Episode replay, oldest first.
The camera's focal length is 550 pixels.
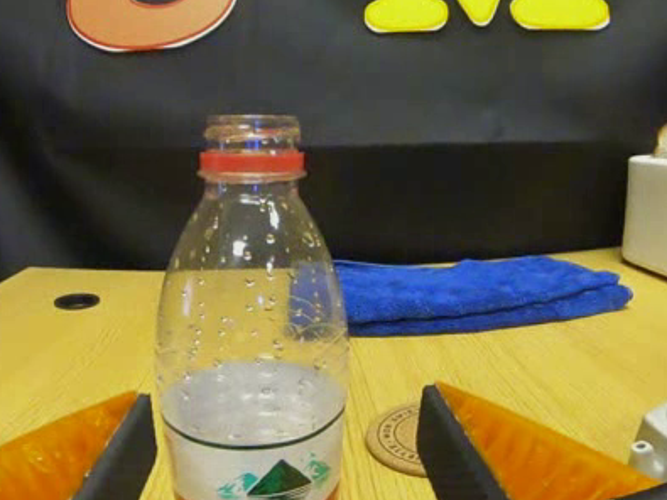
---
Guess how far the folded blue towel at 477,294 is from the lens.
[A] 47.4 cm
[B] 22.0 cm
[A] 47.4 cm
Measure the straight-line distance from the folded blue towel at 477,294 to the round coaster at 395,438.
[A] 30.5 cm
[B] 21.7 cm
[B] 21.7 cm
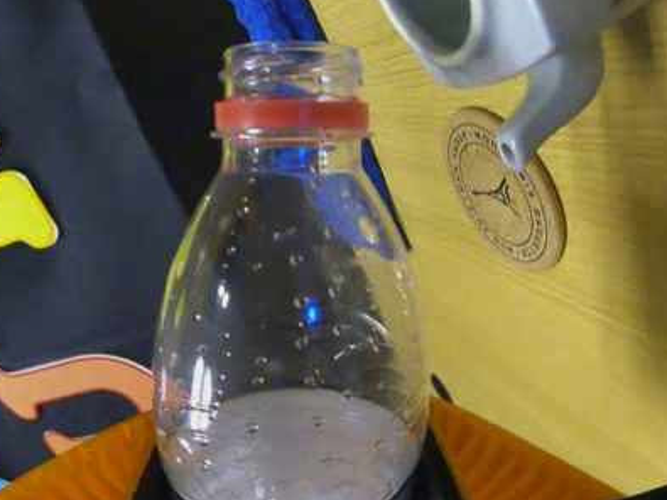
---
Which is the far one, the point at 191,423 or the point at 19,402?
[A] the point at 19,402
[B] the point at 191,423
[A] the point at 19,402
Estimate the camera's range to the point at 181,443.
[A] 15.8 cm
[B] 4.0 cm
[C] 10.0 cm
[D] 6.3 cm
[C] 10.0 cm
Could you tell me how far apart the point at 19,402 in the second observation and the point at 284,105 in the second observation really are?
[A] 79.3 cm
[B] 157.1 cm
[A] 79.3 cm
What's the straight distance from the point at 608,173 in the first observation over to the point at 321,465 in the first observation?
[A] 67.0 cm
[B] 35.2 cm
[A] 67.0 cm
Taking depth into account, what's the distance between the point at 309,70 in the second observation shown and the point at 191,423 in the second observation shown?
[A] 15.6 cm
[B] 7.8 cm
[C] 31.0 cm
[B] 7.8 cm
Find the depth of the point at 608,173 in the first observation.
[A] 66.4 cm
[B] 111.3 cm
[A] 66.4 cm
